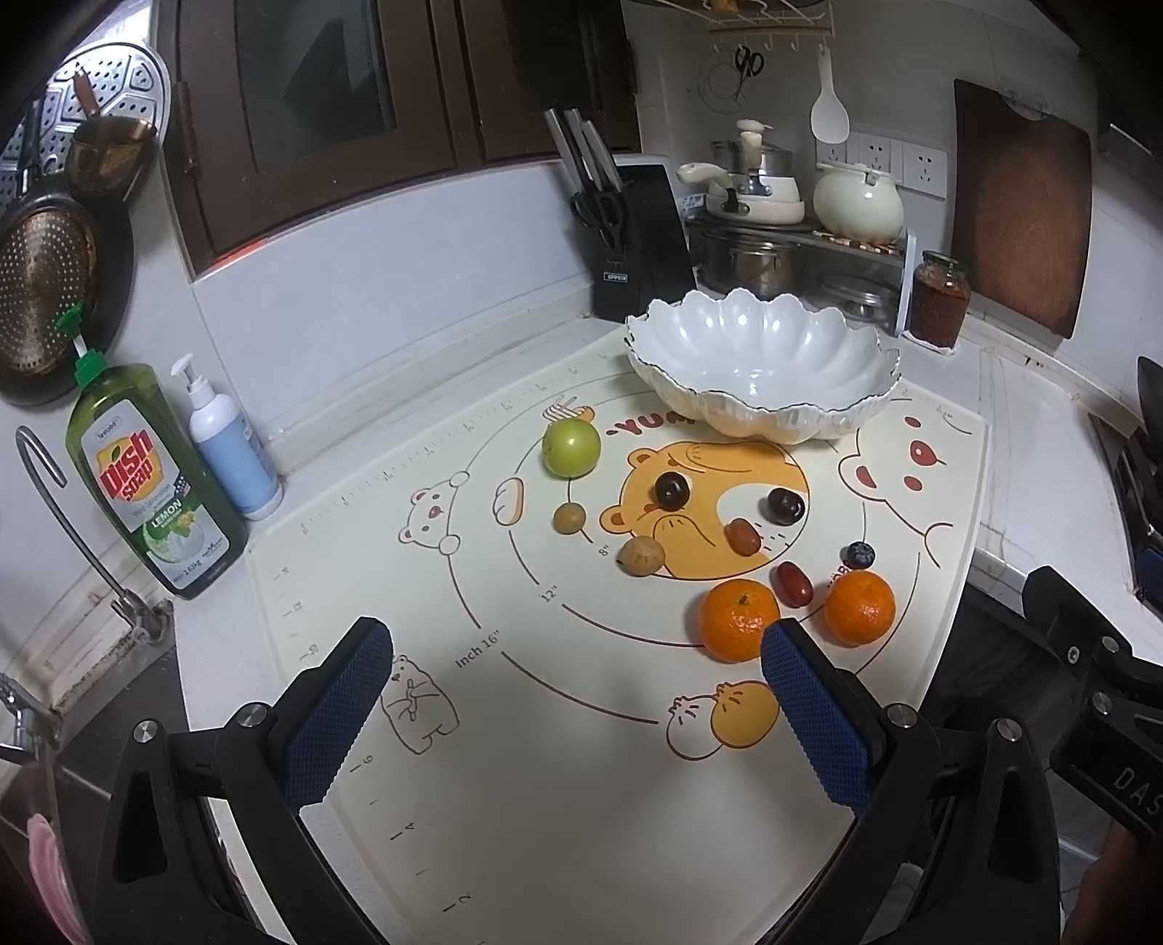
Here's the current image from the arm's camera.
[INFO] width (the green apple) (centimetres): 4.7
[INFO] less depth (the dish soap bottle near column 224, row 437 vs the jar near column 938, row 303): dish soap bottle
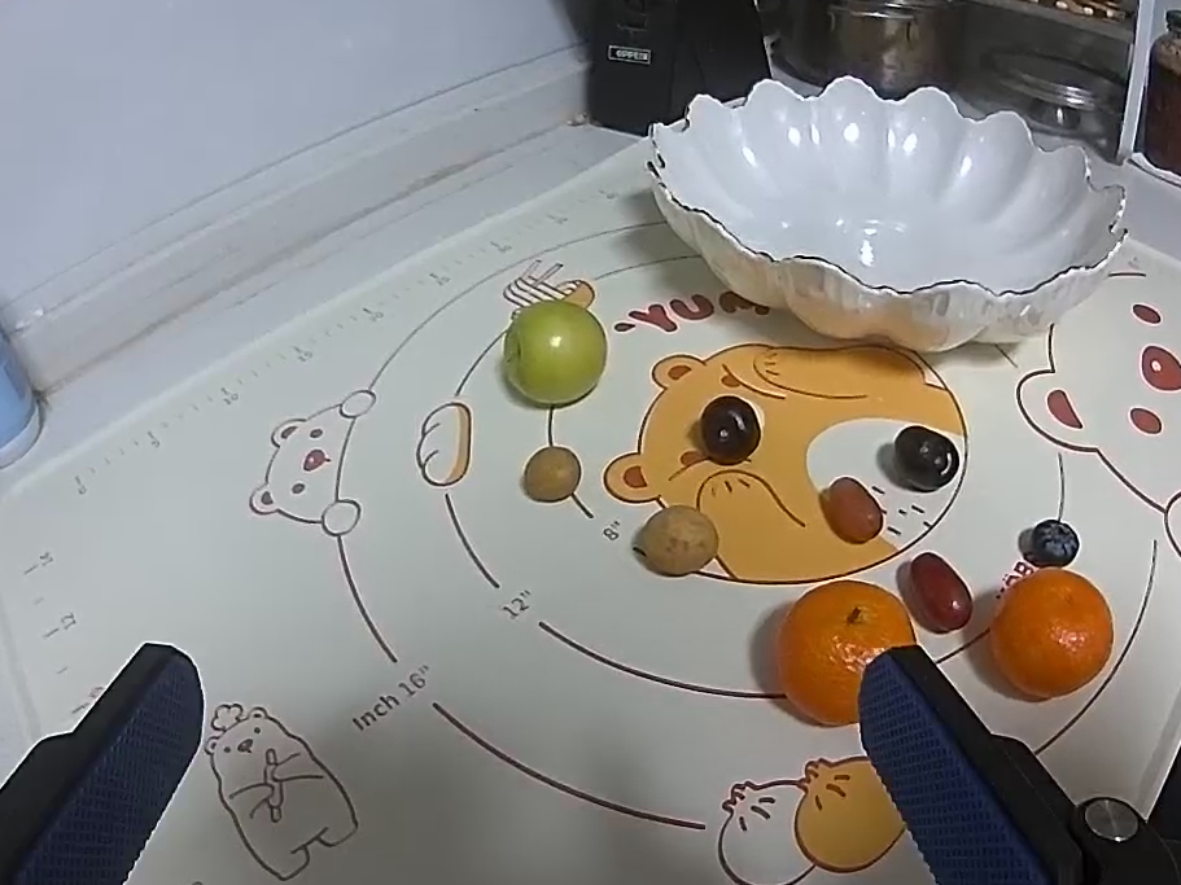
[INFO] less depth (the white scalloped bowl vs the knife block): white scalloped bowl
